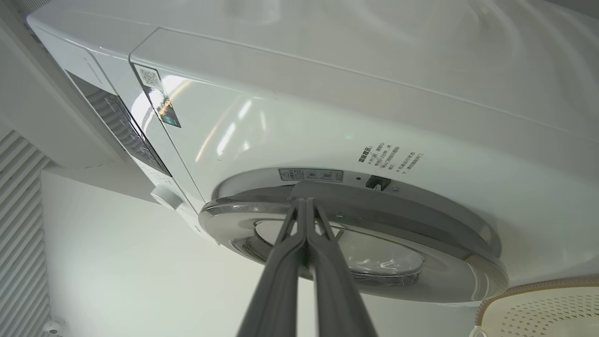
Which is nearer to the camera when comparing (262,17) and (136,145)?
(262,17)

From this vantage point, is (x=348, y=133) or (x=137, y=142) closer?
(x=348, y=133)

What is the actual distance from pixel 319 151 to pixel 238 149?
0.263 feet

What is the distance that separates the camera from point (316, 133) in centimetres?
17.9

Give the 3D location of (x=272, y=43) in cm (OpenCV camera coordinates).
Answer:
(-1.8, -9.4, 17.3)

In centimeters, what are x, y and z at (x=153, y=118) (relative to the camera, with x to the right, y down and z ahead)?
(-13.8, -4.7, 22.0)

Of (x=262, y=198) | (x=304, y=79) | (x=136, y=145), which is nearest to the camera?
(x=304, y=79)

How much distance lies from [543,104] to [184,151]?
32.5 centimetres

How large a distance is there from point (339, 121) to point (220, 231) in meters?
0.256

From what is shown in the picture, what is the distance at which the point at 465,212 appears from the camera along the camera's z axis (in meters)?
0.188

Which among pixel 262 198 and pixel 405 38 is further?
pixel 262 198

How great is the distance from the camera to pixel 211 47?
0.169 metres

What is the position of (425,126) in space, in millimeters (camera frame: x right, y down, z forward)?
(85, -26, 147)

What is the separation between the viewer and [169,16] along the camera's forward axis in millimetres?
181

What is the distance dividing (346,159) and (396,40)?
10.5 cm

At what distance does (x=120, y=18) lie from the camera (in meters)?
0.182

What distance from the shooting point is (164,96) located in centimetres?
18.9

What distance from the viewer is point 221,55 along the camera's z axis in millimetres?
167

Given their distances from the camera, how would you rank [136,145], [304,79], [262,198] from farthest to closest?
[136,145], [262,198], [304,79]

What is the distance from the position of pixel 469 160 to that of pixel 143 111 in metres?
0.276

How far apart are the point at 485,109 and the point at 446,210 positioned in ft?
0.273

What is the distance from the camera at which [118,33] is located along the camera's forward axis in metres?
0.175

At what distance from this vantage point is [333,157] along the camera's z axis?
7.66 inches
